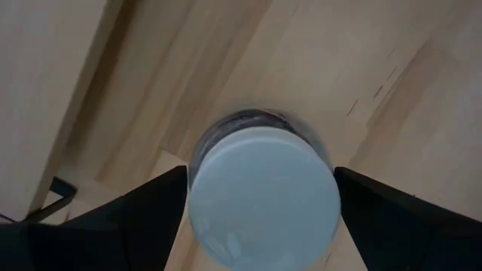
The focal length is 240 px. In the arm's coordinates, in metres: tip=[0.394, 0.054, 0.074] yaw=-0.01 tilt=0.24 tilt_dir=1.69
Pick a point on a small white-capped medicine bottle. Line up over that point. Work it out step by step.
Small white-capped medicine bottle: pixel (259, 197)
Spot straight below the gripper: (265, 180)
Offset right in the picture ≈ -0.004 m
Offset up in the picture ≈ 0.003 m
Picture right, in the arm's axes = (cos(yaw), sin(yaw)) = (cos(-0.01), sin(-0.01)) = (1.000, -0.010)
Picture up, in the arm's axes = (-sin(yaw), cos(yaw)) = (0.010, 1.000)
Move = offset right × picture right + offset up × picture up = -0.004 × (1.000, -0.010) + 0.003 × (0.010, 1.000) = (-0.004, 0.003) m
Goal = tip + move = (0.394, 0.054) + (-0.004, 0.003) = (0.390, 0.057) m
Length of the move = √((-0.004)² + 0.003²) = 0.005 m
Lined up already (within 0.02 m)? 0.005 < 0.02, so yes
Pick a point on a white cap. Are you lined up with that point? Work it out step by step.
White cap: pixel (197, 203)
Spot straight below the gripper: (265, 180)
Offset right in the picture ≈ -0.024 m
Offset up in the picture ≈ 0.001 m
Picture right, in the arm's axes = (cos(yaw), sin(yaw)) = (cos(-0.01), sin(-0.01)) = (1.000, -0.010)
Picture up, in the arm's axes = (-sin(yaw), cos(yaw)) = (0.010, 1.000)
Move = offset right × picture right + offset up × picture up = -0.024 × (1.000, -0.010) + 0.001 × (0.010, 1.000) = (-0.024, 0.001) m
Goal = tip + move = (0.394, 0.054) + (-0.024, 0.001) = (0.370, 0.055) m
Length of the move = √((-0.024)² + 0.001²) = 0.024 m
Lined up (within 0.02 m)? 0.024 ≥ 0.02, so no
